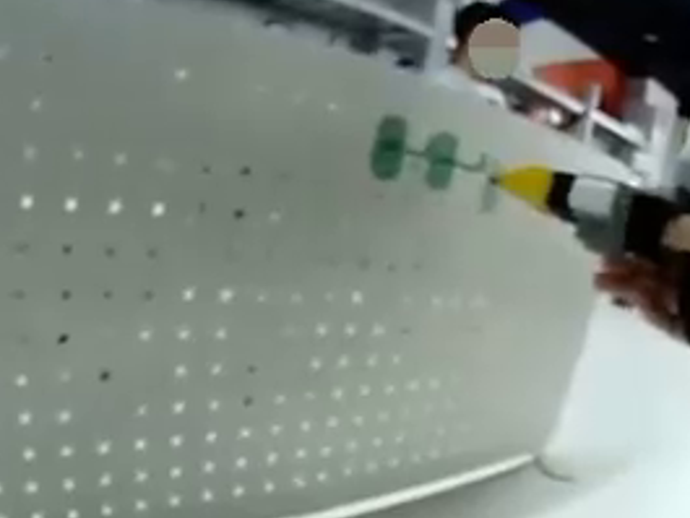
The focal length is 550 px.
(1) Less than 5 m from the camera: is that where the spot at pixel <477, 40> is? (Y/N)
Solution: Y.
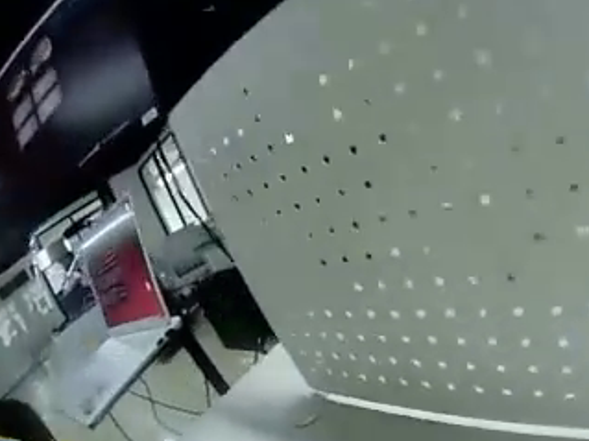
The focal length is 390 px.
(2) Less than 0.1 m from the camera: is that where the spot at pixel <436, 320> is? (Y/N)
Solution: N.
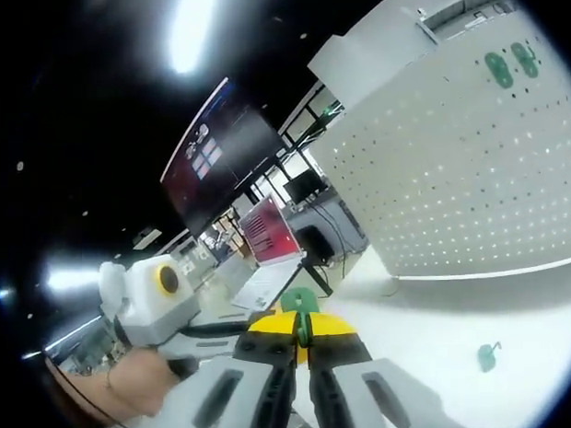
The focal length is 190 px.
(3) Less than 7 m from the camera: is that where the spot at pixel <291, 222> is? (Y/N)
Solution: Y.
